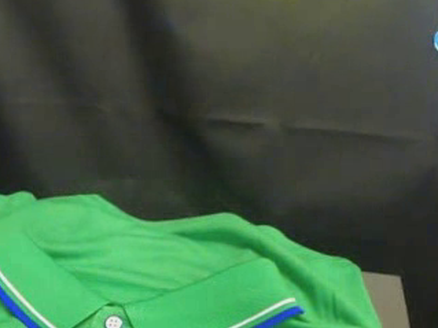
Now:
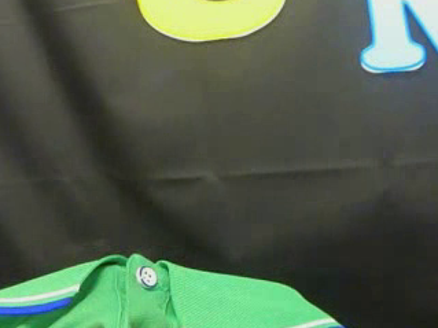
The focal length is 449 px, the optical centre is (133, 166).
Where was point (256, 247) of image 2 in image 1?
[299, 203]
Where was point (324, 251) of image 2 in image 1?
[362, 215]
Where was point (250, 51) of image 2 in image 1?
[332, 9]
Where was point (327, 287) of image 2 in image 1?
[354, 248]
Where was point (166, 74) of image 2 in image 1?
[242, 14]
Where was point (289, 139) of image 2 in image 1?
[353, 101]
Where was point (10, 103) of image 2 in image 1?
[58, 18]
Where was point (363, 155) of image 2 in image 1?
[418, 129]
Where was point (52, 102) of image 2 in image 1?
[109, 23]
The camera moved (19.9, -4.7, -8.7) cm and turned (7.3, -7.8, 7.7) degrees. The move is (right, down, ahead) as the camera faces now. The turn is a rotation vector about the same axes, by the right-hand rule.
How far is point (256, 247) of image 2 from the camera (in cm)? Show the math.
Same point in image 1: (299, 203)
Lens distortion: too large to triangulate
Depth by eye ≈ 85.6 cm
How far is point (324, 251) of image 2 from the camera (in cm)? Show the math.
Same point in image 1: (362, 215)
Lens distortion: too large to triangulate
Depth by eye ≈ 79.8 cm
